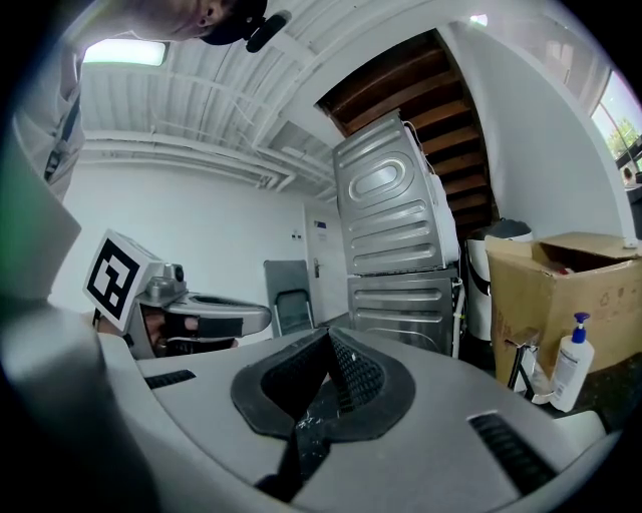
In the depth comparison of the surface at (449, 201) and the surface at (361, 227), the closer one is the surface at (361, 227).
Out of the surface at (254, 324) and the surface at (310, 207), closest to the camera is the surface at (254, 324).
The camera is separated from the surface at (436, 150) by 1.10 m.
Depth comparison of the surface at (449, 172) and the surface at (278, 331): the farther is the surface at (278, 331).
